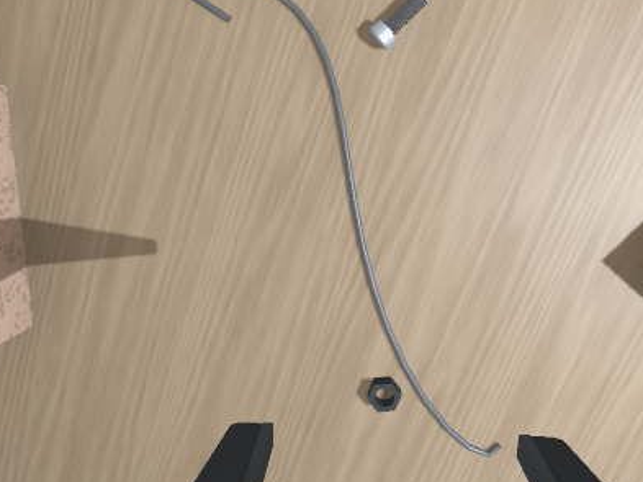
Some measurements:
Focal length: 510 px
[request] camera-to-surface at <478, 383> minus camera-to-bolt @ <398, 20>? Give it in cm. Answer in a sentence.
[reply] How much farther the surface at <478, 383> is than the bolt @ <398, 20> from the camera: 4.2 cm.
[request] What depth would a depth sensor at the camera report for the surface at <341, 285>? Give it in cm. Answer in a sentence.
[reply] The distance between the lens and the surface at <341, 285> is 26.8 cm.
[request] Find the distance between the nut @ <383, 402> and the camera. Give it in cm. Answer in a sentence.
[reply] Along the camera's viewing axis, the nut @ <383, 402> is 27.6 cm out.
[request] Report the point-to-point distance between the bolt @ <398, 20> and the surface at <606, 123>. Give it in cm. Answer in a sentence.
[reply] The Euclidean distance from the bolt @ <398, 20> to the surface at <606, 123> measures 11.0 cm.
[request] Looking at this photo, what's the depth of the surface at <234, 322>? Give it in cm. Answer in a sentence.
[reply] Along the camera's viewing axis, the surface at <234, 322> is 27.9 cm out.
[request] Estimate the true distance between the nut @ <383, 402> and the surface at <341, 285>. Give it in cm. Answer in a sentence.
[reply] From the nut @ <383, 402> to the surface at <341, 285> it is 6.9 cm.
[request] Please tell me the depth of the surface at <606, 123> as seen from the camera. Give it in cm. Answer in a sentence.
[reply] In this image, the depth of the surface at <606, 123> is roughly 23.7 cm.
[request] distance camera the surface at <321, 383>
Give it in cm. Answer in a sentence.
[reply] The surface at <321, 383> lies at roughly 28.1 cm from the camera.
